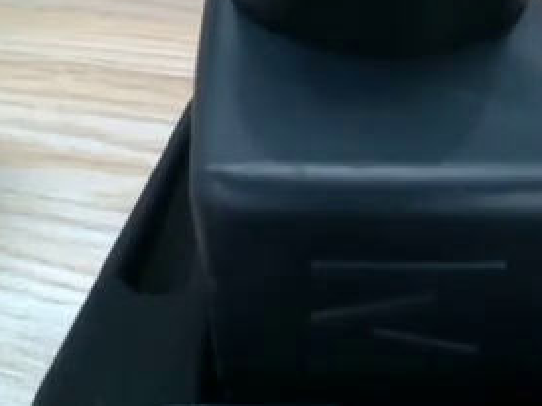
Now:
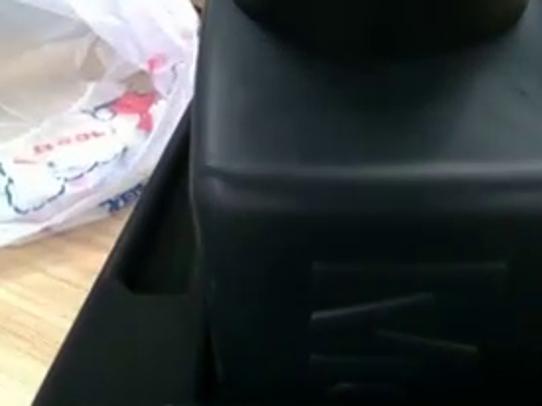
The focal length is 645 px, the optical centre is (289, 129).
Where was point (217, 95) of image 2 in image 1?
on the gripper
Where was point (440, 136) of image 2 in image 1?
on the gripper
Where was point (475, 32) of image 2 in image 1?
on the gripper
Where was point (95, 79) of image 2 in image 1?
out of view
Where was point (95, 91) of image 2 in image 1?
out of view
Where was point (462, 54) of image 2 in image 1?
on the gripper
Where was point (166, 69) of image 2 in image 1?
out of view
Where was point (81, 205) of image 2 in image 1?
out of view
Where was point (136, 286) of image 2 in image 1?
on the gripper
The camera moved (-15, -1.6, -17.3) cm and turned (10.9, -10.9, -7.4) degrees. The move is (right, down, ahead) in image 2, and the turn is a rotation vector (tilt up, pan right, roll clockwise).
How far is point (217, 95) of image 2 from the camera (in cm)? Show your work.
Match in image 1: it moves with the camera, so can't triangulate
Estimated depth ~ 6.1 cm
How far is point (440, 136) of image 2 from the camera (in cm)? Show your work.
Match in image 1: it moves with the camera, so can't triangulate
Estimated depth ~ 5.7 cm
